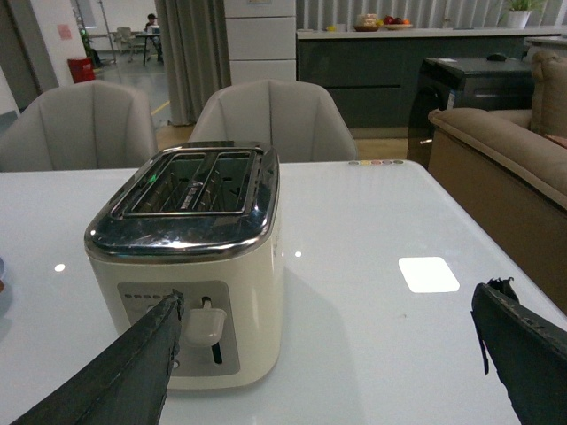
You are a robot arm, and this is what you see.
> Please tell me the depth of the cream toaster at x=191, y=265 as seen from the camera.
25 cm.
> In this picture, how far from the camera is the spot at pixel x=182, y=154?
42 cm.
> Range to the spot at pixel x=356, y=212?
66 cm.
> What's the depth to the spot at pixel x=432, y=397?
35 cm.
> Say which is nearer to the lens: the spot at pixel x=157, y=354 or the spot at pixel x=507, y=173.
The spot at pixel x=157, y=354.
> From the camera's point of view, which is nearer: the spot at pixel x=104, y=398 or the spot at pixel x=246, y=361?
The spot at pixel x=104, y=398.
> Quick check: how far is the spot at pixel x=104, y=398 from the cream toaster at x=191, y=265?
19 cm.
